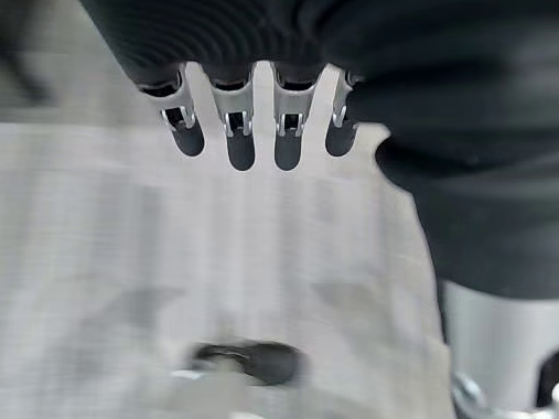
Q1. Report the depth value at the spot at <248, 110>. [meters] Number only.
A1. 0.154

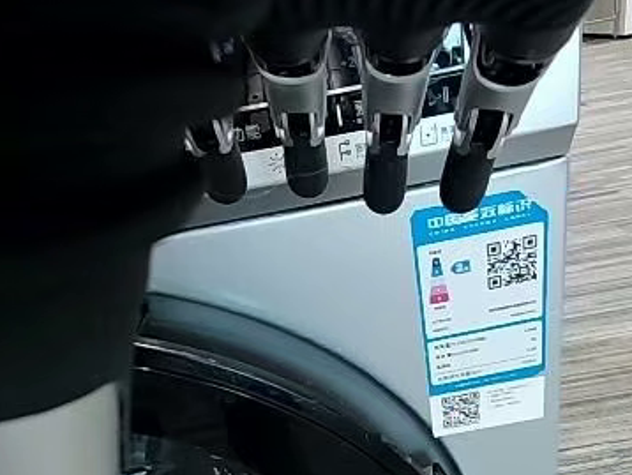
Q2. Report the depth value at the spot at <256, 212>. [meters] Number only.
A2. 0.238

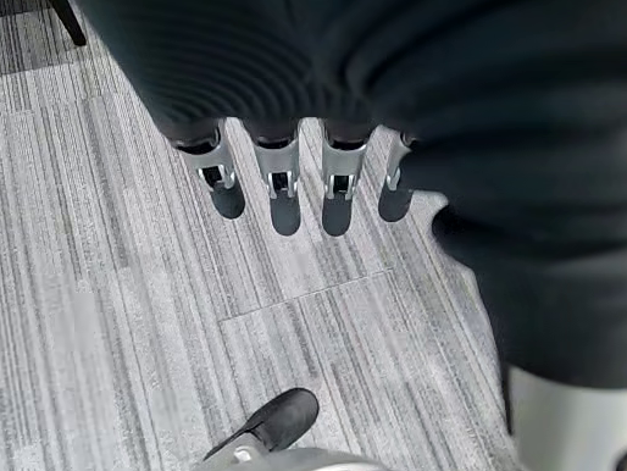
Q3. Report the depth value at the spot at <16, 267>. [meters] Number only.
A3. 0.552

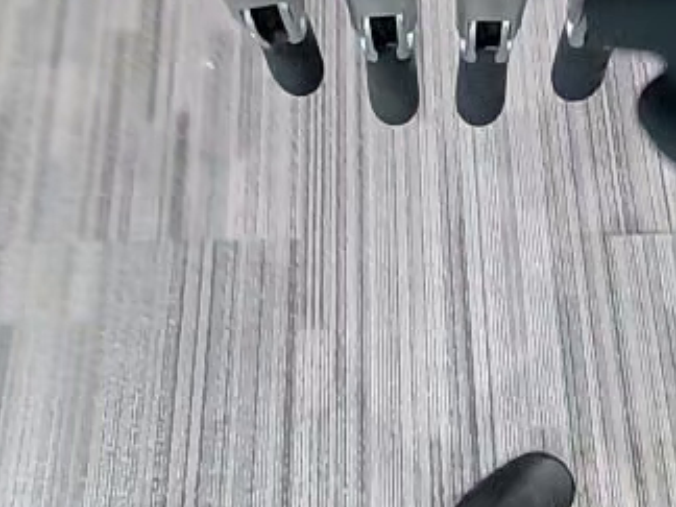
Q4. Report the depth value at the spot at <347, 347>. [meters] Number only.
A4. 0.591

